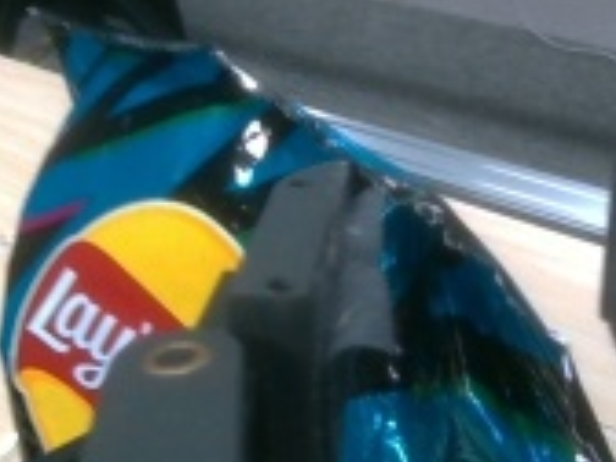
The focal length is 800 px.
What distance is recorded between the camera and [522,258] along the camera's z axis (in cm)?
34.5

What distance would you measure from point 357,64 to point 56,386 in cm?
148.3

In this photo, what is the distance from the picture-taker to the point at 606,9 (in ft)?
5.118

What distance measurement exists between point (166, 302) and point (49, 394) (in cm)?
3.1

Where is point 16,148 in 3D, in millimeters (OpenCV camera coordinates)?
(-159, -47, 460)

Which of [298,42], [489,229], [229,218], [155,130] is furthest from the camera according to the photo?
[298,42]

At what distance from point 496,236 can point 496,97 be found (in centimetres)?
113.9

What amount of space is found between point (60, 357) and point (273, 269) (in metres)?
0.063

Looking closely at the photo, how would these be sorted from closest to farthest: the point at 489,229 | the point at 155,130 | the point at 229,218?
the point at 229,218 → the point at 155,130 → the point at 489,229

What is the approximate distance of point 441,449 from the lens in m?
0.088

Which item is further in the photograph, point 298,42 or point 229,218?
point 298,42

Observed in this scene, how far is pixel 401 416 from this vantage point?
0.090 metres

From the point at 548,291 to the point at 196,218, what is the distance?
9.70 inches

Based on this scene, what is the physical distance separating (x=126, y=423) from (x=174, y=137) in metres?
0.072

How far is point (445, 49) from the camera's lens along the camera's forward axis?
155.3cm

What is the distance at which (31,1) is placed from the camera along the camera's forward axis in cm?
143.3

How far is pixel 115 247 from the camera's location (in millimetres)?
124

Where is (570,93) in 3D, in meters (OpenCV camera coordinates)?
(0.482, -0.253, 1.408)

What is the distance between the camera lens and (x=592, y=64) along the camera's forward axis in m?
1.451

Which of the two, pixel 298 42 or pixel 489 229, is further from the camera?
pixel 298 42

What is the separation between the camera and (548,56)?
1.487 meters

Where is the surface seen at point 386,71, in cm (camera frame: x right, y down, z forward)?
(15.5, -31.2, 153.6)
